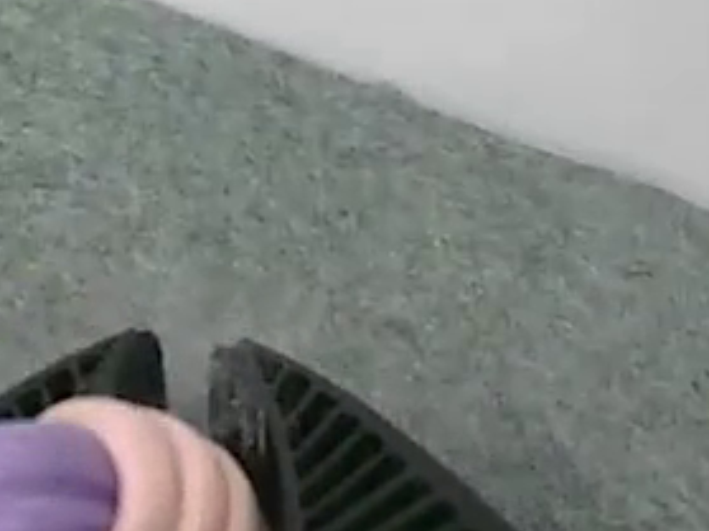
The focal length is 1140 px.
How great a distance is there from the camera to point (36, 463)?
95 mm

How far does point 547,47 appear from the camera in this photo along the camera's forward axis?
1.262 feet

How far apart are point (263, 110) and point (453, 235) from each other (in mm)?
74

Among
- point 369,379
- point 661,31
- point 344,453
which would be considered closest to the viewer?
point 344,453

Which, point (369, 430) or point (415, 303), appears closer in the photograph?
point (369, 430)

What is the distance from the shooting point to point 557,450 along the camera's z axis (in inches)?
13.43

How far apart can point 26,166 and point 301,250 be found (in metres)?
0.086

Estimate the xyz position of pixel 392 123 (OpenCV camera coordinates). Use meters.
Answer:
(0.013, -0.048, 0.386)

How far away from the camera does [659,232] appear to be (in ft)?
1.301

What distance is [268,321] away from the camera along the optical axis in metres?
0.334

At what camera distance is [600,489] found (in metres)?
0.339

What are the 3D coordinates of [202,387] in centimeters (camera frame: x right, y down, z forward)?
(-4.2, 3.3, 31.6)

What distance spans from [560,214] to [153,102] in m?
0.140

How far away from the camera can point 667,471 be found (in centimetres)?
34.9

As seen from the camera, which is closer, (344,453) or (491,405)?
(344,453)

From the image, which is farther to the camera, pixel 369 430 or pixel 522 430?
pixel 522 430

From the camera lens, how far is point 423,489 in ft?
0.338

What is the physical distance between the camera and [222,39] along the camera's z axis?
0.381m

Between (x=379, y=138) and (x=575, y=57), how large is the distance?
72 millimetres

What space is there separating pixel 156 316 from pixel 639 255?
6.48 inches

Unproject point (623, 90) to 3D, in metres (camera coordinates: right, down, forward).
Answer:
(0.092, -0.060, 0.395)

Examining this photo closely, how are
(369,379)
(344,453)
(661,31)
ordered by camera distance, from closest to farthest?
(344,453), (369,379), (661,31)

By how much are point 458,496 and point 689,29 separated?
0.303 m
